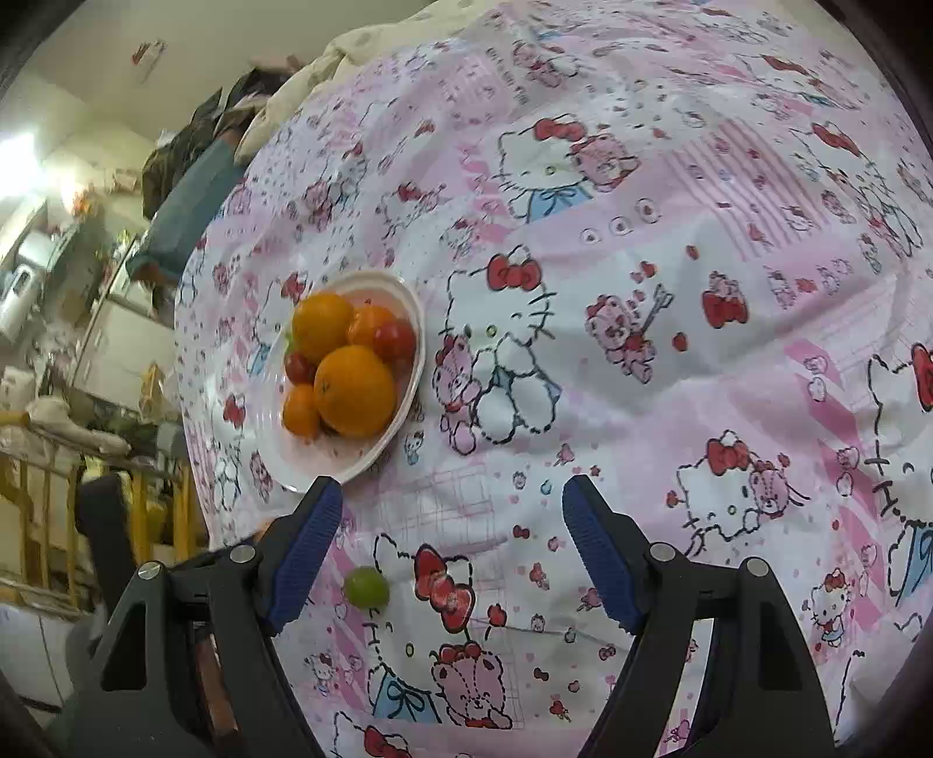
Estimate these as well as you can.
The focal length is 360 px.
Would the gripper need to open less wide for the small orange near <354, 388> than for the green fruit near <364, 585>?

no

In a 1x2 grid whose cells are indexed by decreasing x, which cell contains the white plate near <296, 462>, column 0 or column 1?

column 1

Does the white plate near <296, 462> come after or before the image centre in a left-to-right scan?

before

